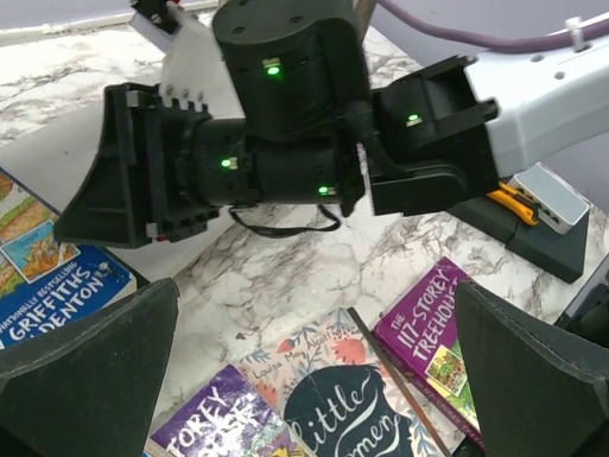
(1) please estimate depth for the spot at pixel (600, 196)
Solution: I'd say 75.1 cm.
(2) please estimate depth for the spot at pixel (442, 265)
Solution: I'd say 51.1 cm.
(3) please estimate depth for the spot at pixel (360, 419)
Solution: I'd say 38.3 cm.
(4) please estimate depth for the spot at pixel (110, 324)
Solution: I'd say 10.8 cm.
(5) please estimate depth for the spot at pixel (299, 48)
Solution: I'd say 21.2 cm.
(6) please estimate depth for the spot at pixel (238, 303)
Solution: I'd say 46.8 cm.
